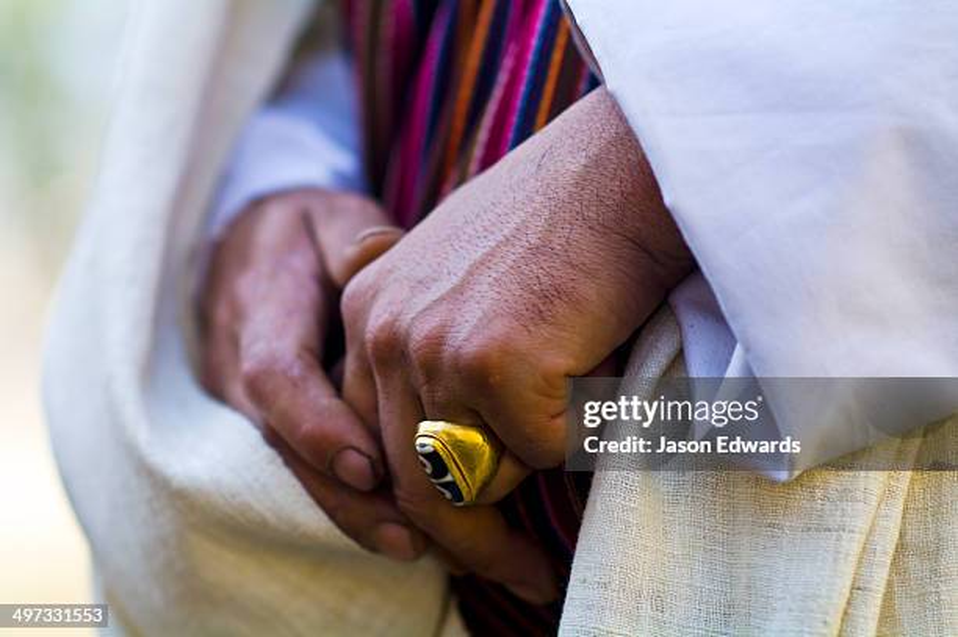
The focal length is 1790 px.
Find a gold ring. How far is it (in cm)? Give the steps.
Pixel: (457, 459)
Edge pixels: (420, 423), (486, 484)
Size in the image = sqrt((486 - 420)^2 + (484 - 423)^2) = 90 px
Real size: about 3.0 cm
Distance = focal length * real size / size in the image = 1790 * 3.0 / 90 = 59.7 cm
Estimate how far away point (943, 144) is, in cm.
55.8
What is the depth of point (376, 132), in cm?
82.2
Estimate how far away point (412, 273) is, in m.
0.628
